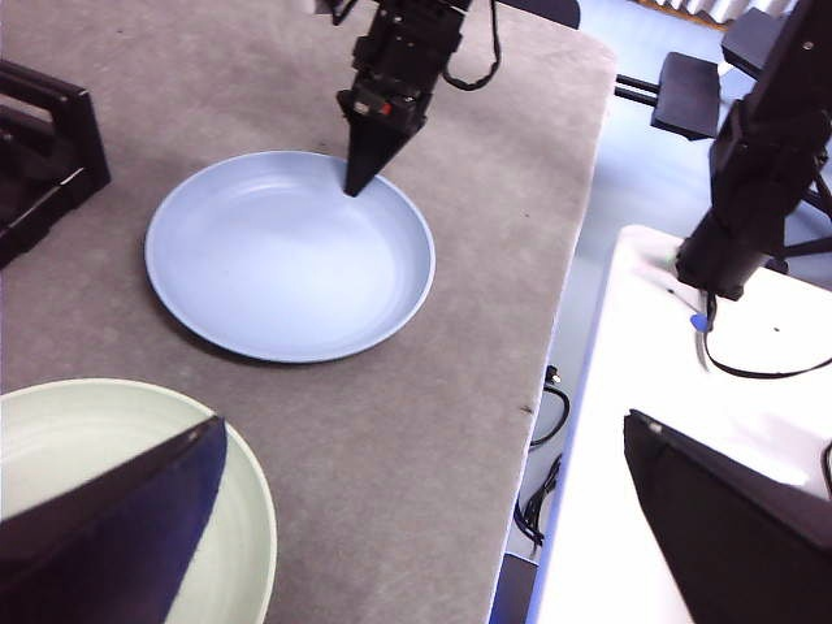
**Question:** Can you tell me the distance from the gripper's fingers to the light blue plate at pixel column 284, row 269 (cm)? No need to be exact.
**Answer:** ~33 centimeters

